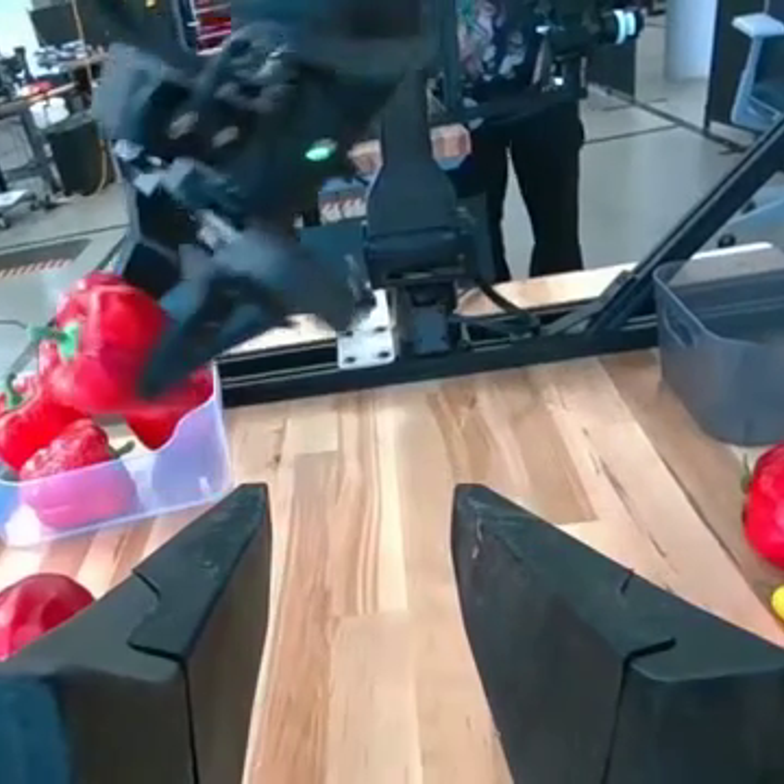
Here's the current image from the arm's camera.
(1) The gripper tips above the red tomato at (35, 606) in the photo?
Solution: Yes.
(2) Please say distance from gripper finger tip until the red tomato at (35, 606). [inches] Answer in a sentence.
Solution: From the end effector fingertips to the red tomato at (35, 606) it is 13 in.
